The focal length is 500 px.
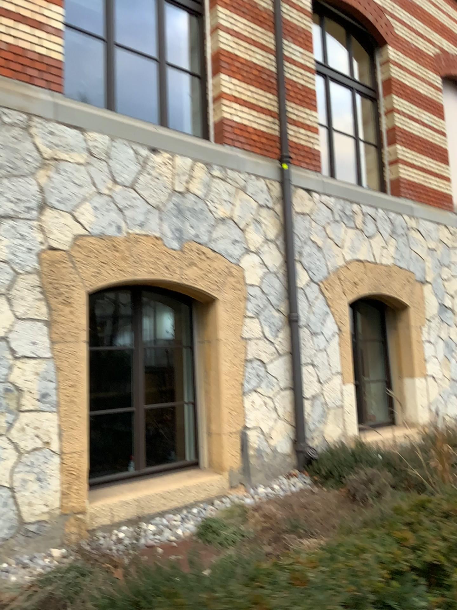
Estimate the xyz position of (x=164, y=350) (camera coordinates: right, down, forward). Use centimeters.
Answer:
(-62, 51, 492)

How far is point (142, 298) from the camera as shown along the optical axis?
4812 mm

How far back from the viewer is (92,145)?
165 inches

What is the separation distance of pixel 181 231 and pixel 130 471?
7.24 ft

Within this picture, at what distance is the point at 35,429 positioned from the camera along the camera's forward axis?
3.64m

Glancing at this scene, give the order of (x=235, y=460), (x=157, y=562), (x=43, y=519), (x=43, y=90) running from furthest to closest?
(x=235, y=460) > (x=43, y=90) > (x=43, y=519) > (x=157, y=562)

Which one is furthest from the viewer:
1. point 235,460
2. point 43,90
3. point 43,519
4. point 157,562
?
point 235,460

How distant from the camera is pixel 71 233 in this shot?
157 inches

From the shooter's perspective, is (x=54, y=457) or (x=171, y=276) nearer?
(x=54, y=457)

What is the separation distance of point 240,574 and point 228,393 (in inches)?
137

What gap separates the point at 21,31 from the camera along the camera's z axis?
4020 mm

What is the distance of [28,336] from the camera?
3688mm

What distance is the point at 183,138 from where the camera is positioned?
489cm

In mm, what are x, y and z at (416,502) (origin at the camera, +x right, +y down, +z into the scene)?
(646, 698, 1719)

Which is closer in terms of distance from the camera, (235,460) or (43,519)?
(43,519)

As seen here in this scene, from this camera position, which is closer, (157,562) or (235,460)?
(157,562)

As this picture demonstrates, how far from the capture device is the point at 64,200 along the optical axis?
3.98 meters

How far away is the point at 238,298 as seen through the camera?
495 centimetres

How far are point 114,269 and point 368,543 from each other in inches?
128

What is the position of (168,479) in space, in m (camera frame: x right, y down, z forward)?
(-0.52, 1.60, 4.47)

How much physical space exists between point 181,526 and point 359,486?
4.80ft

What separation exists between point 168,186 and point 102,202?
724 millimetres

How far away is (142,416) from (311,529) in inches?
70.4
